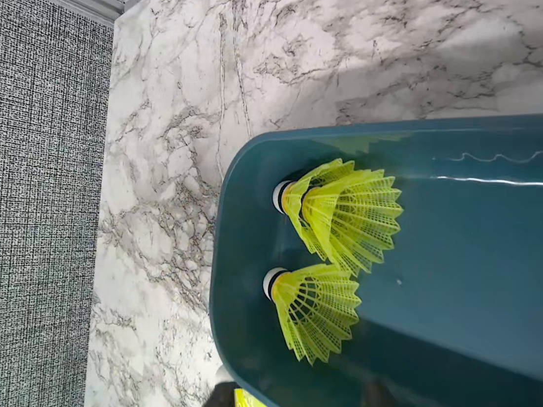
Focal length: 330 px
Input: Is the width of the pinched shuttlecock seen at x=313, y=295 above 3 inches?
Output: nope
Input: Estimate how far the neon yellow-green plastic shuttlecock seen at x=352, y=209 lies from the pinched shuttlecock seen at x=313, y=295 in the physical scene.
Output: Somewhere around 2.9 inches.
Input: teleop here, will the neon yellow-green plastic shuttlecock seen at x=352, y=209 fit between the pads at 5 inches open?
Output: yep
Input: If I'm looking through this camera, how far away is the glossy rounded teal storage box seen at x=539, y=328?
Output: It's about 6.8 inches away.
